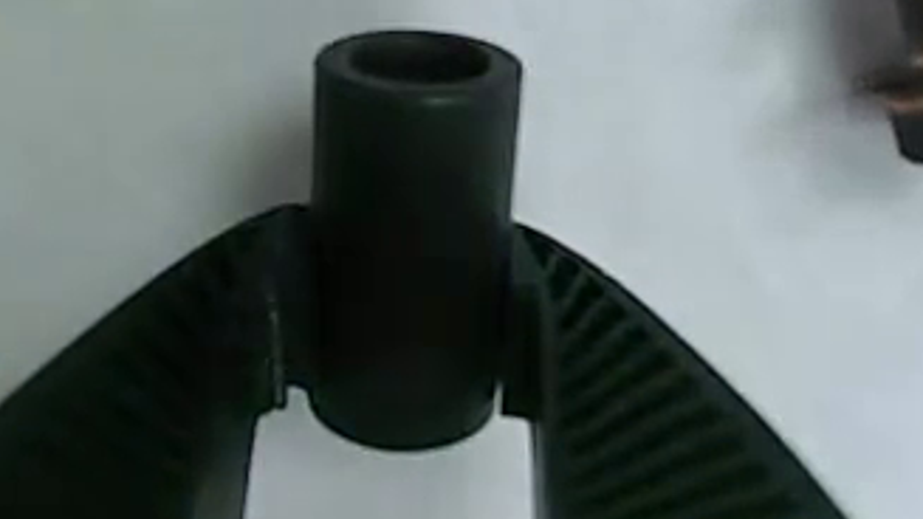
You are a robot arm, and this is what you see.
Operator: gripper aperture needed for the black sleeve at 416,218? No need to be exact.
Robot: 0.02 m
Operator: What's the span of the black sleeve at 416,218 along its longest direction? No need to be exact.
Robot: 0.04 m
